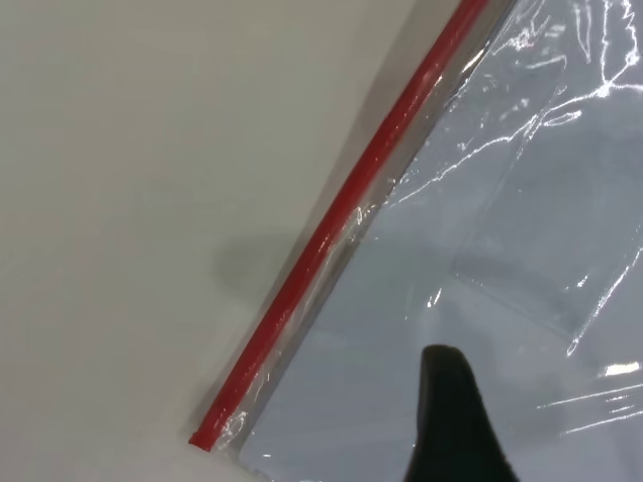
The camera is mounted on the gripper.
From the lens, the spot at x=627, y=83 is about 27.2 cm away.
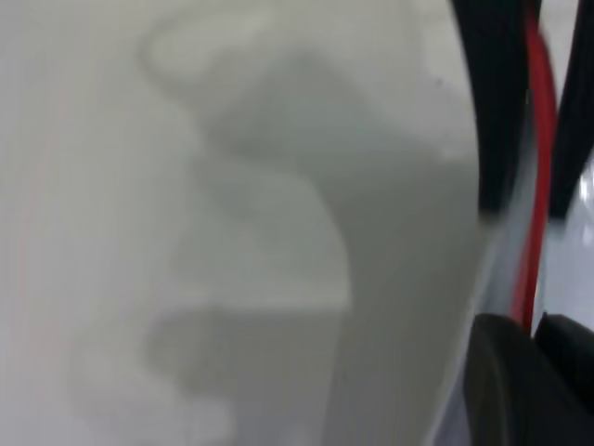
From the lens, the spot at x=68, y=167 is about 23.2 cm away.
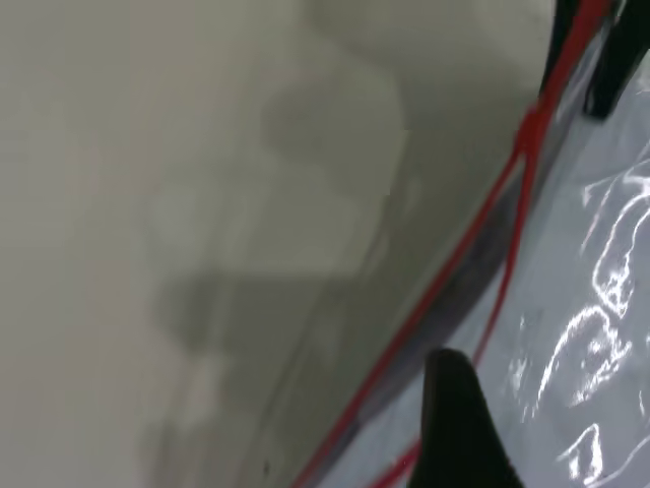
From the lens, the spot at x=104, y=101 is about 26.8 cm away.
